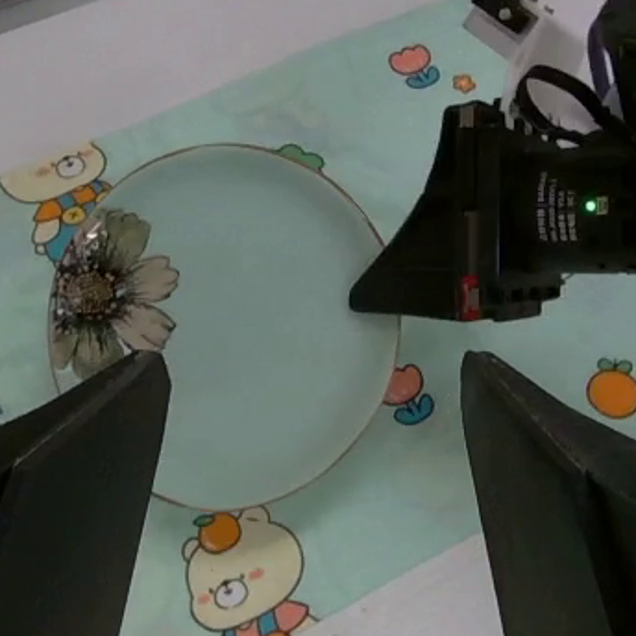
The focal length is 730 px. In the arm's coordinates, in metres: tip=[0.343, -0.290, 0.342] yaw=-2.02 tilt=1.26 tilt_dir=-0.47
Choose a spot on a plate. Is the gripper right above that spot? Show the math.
Plate: at (217, 261)
Going straight down, the gripper lands at: (301, 501)
Gap right in the picture ≈ -0.050 m
Gap up in the picture ≈ 0.124 m
Picture right, in the arm's axes = (cos(yaw), sin(yaw)) = (cos(-2.02), sin(-2.02)) = (-0.434, -0.901)
Picture up, in the arm's axes = (-sin(yaw), cos(yaw)) = (0.901, -0.434)
Move = gap right · picture right + gap up · picture up = -0.050 · (-0.434, -0.901) + 0.124 · (0.901, -0.434) = (0.133, -0.009) m
Target = tip + move = (0.343, -0.290) + (0.133, -0.009) = (0.476, -0.299) m
Distance to move = √(0.133² + (-0.009)²) = 0.133 m
Lined up (within 0.02 m)? 0.133 ≥ 0.02, so no
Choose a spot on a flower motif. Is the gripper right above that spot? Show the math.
Flower motif: at (106, 293)
Going straight down, the gripper lands at: (301, 501)
Gap right in the picture ≈ -0.113 m
Gap up in the picture ≈ 0.109 m
Picture right, in the arm's axes = (cos(yaw), sin(yaw)) = (cos(-2.02), sin(-2.02)) = (-0.434, -0.901)
Picture up, in the arm's axes = (-sin(yaw), cos(yaw)) = (0.901, -0.434)
Move = gap right · picture right + gap up · picture up = -0.113 · (-0.434, -0.901) + 0.109 · (0.901, -0.434) = (0.147, 0.055) m
Target = tip + move = (0.343, -0.290) + (0.147, 0.055) = (0.490, -0.235) m
Distance to move = √(0.147² + 0.055²) = 0.157 m
Lined up (within 0.02 m)? 0.157 ≥ 0.02, so no
